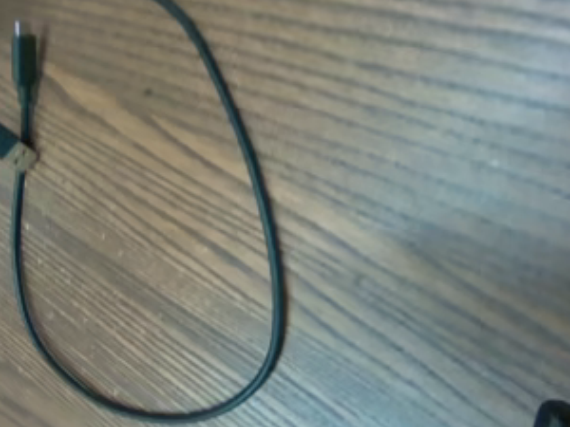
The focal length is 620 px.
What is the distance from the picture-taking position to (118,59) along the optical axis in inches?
11.07

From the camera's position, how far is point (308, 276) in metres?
0.248

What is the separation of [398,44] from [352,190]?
0.056 metres

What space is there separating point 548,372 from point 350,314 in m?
0.070

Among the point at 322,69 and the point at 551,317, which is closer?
the point at 551,317

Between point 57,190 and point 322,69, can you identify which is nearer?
point 322,69

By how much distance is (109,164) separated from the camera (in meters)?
0.289

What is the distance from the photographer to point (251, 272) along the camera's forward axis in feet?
0.852

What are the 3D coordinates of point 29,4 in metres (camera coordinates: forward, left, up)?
(0.304, 0.131, 0.108)

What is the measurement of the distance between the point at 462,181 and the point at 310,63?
7.3 cm

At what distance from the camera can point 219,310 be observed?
10.55 inches

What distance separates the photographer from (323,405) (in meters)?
0.250

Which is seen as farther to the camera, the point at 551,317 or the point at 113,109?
the point at 113,109

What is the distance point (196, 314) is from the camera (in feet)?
0.899

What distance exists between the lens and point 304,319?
0.822ft

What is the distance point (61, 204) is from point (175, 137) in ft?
0.259

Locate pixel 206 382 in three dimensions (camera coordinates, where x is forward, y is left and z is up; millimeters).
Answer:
(274, 36, -75)

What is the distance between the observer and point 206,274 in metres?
0.270

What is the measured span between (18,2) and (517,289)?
272 mm

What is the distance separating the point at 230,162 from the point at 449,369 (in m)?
0.117

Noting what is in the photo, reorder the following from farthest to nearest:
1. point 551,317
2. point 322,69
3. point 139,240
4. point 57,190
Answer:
point 57,190 → point 139,240 → point 322,69 → point 551,317

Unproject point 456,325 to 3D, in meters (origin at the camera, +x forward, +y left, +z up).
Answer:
(0.225, -0.060, -0.040)

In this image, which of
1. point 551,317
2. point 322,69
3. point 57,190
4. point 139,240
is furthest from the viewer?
point 57,190
